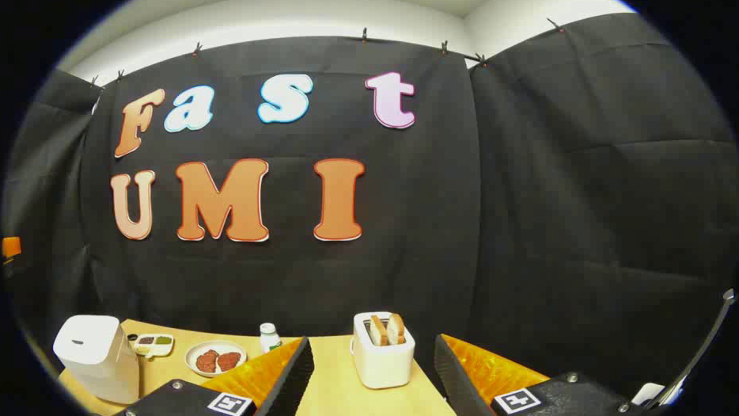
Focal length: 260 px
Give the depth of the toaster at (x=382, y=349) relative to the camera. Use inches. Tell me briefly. The depth is 17.9 inches.
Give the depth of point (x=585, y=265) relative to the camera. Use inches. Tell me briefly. The depth is 19.3 inches.
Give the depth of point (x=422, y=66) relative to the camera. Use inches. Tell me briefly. The depth is 35.8 inches.
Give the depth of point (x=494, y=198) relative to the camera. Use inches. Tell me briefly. The depth is 34.1 inches.
